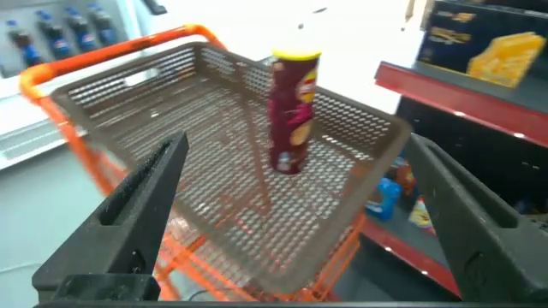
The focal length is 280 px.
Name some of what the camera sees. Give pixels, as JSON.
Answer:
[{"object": "basket", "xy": [172, 111]}, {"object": "can", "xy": [291, 111]}]

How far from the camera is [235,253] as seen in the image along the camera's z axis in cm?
33.3

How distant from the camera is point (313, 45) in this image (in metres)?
0.34

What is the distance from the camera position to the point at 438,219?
0.331 ft

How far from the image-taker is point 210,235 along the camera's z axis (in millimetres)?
353

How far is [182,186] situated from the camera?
0.45 meters

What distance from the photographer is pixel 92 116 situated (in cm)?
54.4

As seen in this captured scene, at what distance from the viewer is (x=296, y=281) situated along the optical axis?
0.29m
